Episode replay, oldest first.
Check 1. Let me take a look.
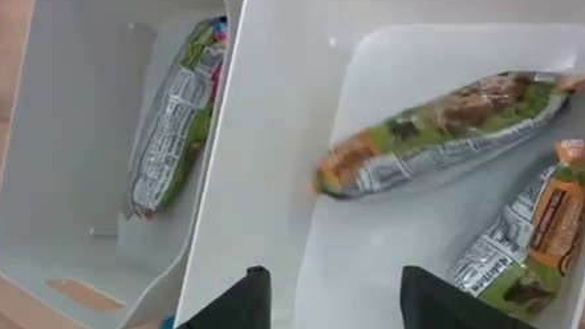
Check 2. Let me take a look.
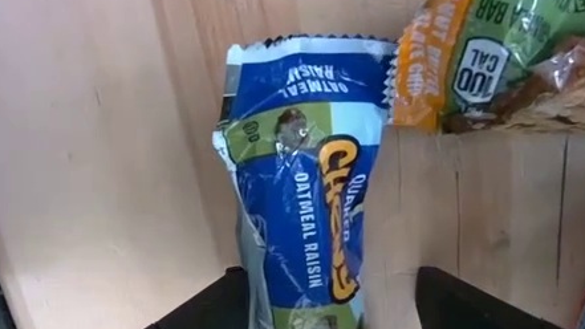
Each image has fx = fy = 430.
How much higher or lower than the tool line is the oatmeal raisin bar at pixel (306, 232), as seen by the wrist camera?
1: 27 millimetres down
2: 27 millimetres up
2
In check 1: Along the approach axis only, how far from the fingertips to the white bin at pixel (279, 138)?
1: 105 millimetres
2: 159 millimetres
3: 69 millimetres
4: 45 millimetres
1
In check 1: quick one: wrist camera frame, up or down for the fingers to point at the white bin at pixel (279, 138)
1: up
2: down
1
